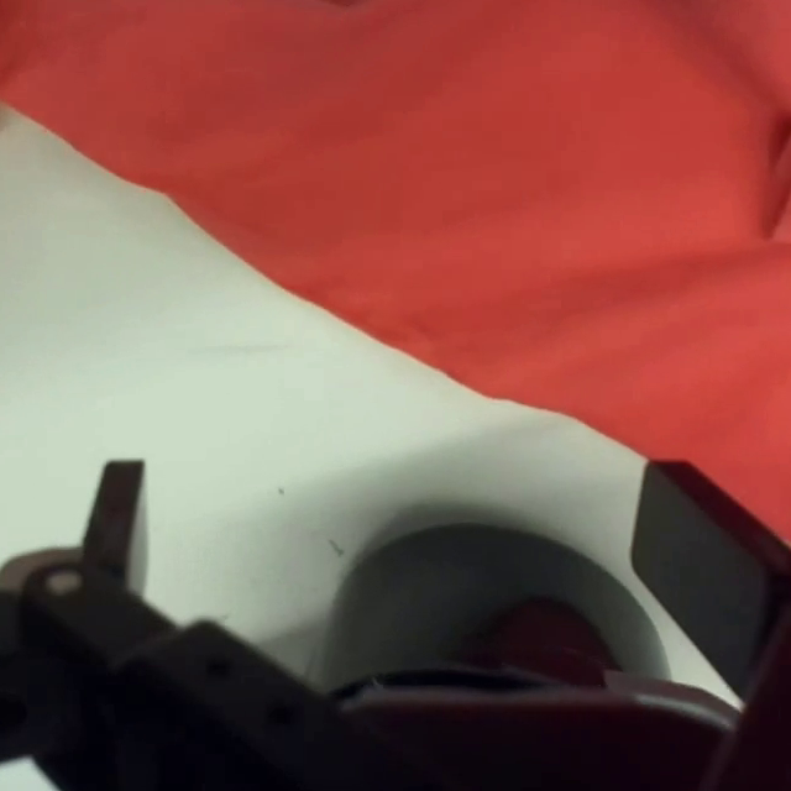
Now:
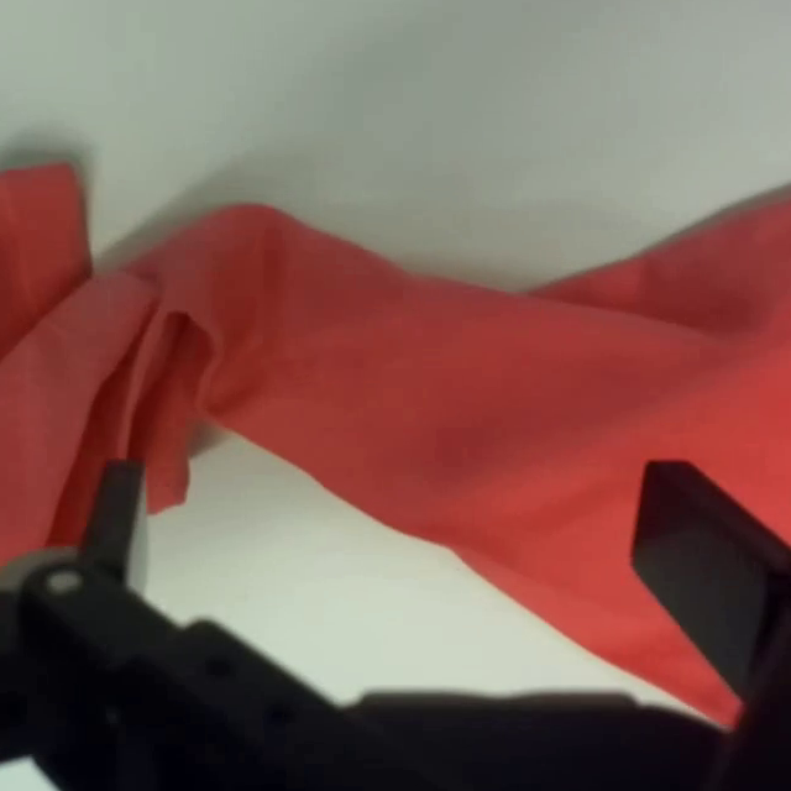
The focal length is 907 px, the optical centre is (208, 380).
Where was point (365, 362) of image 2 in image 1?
[104, 39]
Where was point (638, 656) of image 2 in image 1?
[318, 290]
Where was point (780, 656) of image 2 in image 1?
on the gripper
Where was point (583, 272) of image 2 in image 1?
out of view
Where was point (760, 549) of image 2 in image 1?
on the gripper
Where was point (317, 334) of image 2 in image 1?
[66, 13]
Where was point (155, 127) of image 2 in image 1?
out of view
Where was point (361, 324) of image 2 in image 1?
[100, 4]
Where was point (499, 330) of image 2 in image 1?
[207, 11]
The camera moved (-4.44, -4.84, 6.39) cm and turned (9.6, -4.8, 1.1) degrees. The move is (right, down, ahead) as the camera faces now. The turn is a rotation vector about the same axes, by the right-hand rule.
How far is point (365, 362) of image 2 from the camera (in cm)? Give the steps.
Same point in image 1: (104, 39)
Lens distortion: small
With the camera's turn undone = (104, 39) rotated by (-9.6, 4.8, -1.1) degrees = (179, 206)
Parallax in x = 179 - 365 = -186 px
Pixels from centre = 179 - 208 = -29 px
Depth = (focal length · move right - pixels from centre · move ahead) / parallax = (907 · (-4.44) - (-29) · 6.39) / (-186) = (-4027.08 - (-185.31)) / (-186) = -3841.77 / (-186) = 20.7 cm
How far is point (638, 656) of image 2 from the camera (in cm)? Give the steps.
Same point in image 1: (318, 290)
Lens distortion: small
With the camera's turn undone = (318, 290) rotated by (-9.6, 4.8, -1.1) degrees = (396, 439)
Parallax in x = 396 - 638 = -242 px
Pixels from centre = 396 - 208 = 188 px
Depth = (focal length · move right - pixels from centre · move ahead) / parallax = (907 · (-4.44) - 188 · 6.39) / (-242) = (-4027.08 - 1201.32) / (-242) = -5228.4 / (-242) = 21.6 cm
